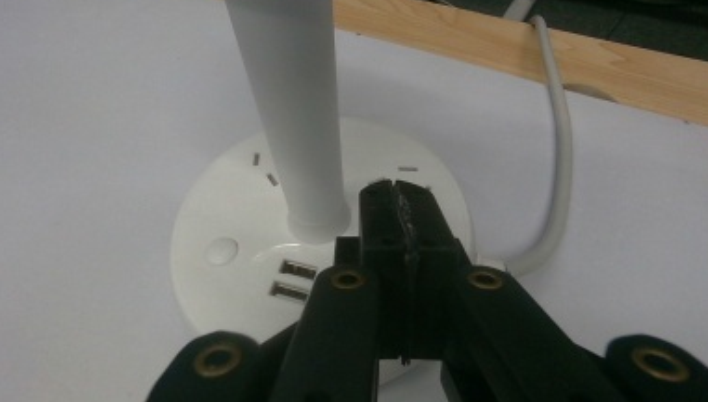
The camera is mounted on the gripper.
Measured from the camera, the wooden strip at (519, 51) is 0.300 meters away.
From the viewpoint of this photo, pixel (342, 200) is 0.145 meters away.
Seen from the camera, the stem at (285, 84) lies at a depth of 0.097 meters.
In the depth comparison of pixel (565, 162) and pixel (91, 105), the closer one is pixel (565, 162).
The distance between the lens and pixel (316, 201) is 0.134 meters.
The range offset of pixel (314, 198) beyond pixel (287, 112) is 0.029 meters.
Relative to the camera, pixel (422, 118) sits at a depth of 0.230 meters.
